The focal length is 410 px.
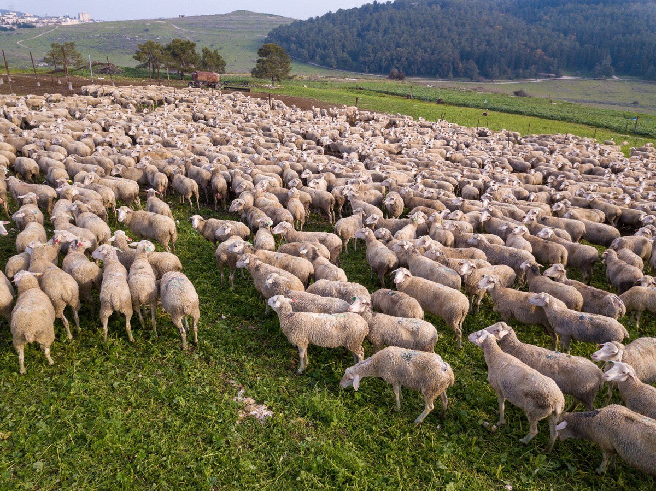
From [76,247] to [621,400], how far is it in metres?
11.3

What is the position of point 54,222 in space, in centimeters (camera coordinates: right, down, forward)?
(-737, -63, 1099)

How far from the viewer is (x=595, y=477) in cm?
568

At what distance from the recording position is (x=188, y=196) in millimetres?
14773

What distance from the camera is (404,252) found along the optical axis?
10.5 meters

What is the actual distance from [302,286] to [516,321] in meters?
4.93

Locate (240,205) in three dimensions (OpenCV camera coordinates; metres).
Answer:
(-2.82, -1.28, 13.12)

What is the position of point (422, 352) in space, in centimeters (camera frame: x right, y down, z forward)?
(156, 176, 675)

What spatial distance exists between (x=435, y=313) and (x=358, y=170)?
10870 mm

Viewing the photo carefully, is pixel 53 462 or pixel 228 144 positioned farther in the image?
pixel 228 144

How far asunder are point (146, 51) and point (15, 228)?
57.4m

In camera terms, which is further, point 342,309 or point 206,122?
point 206,122

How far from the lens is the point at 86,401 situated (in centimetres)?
637

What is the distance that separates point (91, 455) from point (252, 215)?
8.04 meters

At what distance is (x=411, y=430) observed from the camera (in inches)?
247

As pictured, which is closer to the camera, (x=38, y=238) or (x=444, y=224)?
(x=38, y=238)

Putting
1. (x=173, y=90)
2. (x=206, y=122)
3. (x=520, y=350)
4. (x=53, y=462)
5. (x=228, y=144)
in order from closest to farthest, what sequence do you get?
1. (x=53, y=462)
2. (x=520, y=350)
3. (x=228, y=144)
4. (x=206, y=122)
5. (x=173, y=90)

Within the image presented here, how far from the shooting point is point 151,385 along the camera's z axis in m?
6.78

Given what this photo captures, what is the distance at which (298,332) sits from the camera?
7.39m

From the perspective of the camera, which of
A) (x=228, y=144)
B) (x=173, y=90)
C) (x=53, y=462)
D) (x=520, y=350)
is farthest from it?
(x=173, y=90)

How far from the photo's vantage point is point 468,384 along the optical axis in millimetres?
7309

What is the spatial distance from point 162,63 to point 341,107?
37.2m

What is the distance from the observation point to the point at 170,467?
543 cm
